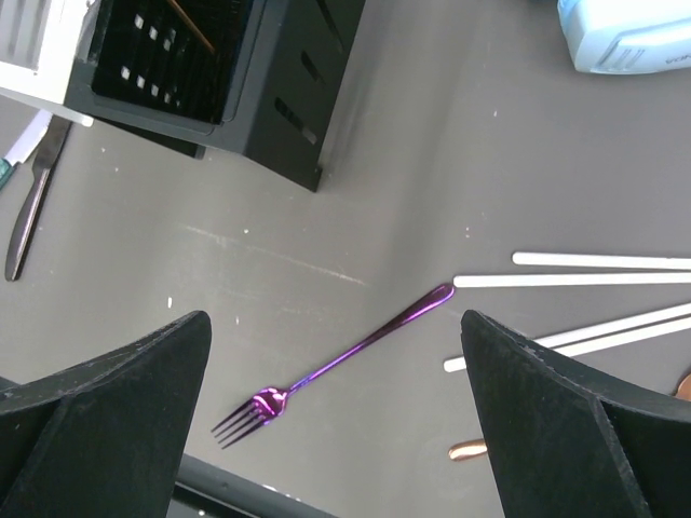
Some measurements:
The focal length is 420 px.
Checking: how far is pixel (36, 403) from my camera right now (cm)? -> 6.9
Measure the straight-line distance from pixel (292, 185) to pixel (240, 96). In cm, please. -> 13.2
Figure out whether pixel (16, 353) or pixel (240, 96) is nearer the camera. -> pixel (240, 96)
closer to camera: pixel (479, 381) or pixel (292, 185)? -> pixel (479, 381)
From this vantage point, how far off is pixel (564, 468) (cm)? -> 8.2
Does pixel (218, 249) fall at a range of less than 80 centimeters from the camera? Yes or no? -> yes
